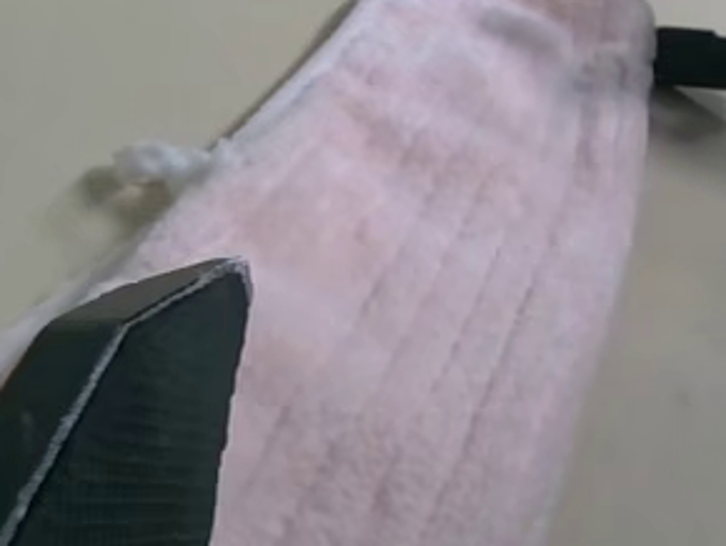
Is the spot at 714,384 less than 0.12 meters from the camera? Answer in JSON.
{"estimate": false}
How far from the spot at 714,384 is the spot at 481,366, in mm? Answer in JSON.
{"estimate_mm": 72}
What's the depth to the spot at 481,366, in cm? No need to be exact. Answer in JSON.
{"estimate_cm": 25}
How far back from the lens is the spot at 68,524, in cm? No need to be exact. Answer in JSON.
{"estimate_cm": 7}
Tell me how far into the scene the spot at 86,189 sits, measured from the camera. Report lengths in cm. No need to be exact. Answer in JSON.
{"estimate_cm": 26}
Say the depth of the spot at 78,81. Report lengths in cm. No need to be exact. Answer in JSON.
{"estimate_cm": 30}
